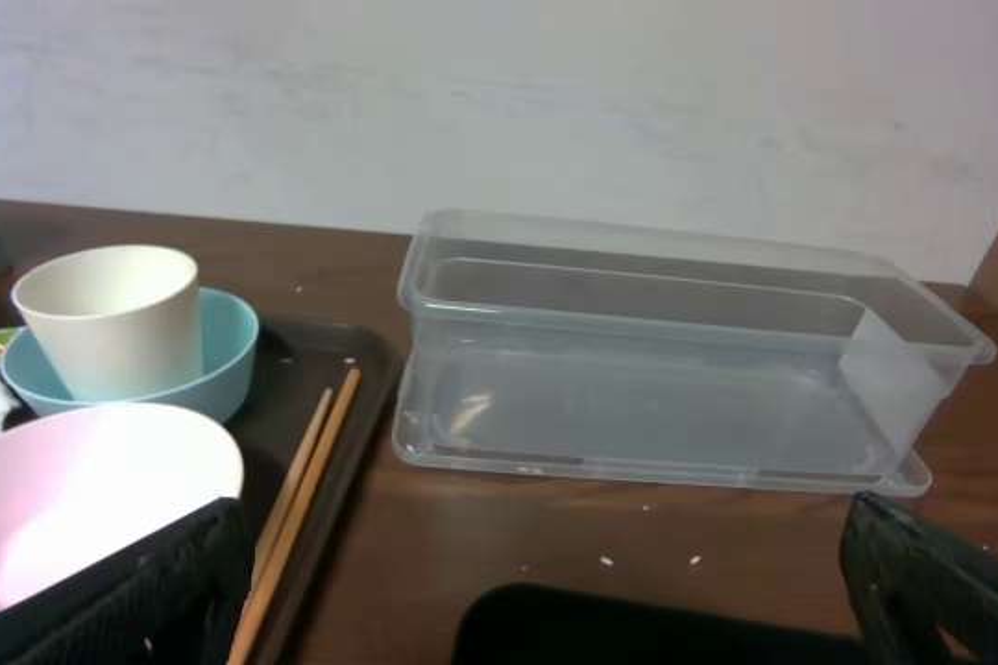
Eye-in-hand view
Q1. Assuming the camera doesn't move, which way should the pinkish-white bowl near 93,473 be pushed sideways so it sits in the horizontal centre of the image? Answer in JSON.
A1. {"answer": "right"}

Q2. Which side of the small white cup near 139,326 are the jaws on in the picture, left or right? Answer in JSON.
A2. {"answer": "right"}

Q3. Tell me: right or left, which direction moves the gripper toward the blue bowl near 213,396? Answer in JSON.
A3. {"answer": "left"}

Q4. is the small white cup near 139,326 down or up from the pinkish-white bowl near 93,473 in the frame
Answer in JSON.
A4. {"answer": "up"}

